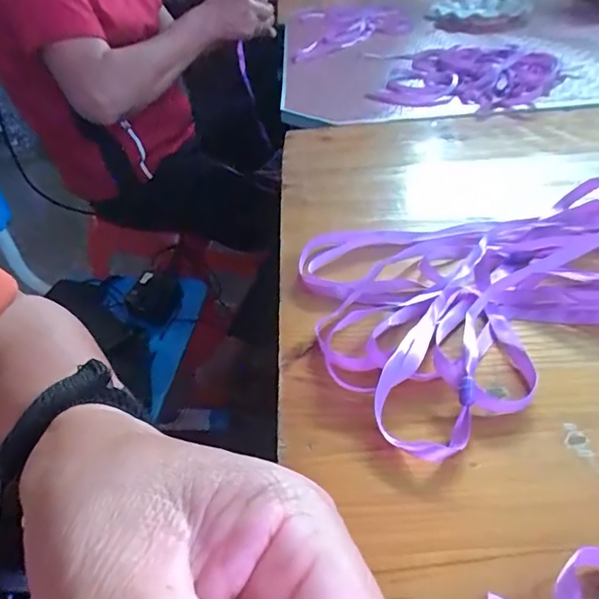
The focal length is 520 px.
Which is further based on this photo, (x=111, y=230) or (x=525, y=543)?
(x=111, y=230)

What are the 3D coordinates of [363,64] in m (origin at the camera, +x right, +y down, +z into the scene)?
(0.114, -0.421, 0.931)

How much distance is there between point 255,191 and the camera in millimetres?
1075

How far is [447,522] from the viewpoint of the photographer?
23.3cm

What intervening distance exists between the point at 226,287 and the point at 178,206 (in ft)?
0.722

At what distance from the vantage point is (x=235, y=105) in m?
1.090

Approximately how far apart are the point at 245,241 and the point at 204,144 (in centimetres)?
25.5

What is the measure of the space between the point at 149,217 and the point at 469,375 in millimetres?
923

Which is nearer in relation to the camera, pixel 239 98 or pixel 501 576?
pixel 501 576

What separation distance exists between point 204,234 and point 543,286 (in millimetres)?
924

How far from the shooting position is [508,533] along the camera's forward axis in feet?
0.753

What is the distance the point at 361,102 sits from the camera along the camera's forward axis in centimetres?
74.3

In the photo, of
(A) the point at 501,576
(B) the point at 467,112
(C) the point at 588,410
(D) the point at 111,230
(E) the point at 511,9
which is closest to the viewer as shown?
(A) the point at 501,576

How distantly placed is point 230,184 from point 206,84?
23.3cm

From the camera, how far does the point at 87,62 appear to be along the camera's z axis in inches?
32.84

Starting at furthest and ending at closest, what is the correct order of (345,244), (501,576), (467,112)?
1. (467,112)
2. (345,244)
3. (501,576)

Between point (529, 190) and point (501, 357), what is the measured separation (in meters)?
0.324

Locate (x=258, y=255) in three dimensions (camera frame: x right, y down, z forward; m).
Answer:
(-0.089, -0.095, 1.125)

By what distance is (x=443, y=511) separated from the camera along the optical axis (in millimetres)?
237

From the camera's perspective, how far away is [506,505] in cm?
24.0

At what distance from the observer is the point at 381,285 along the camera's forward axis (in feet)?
1.195

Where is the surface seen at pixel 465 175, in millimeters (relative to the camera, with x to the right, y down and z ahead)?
(176, -131, 552)
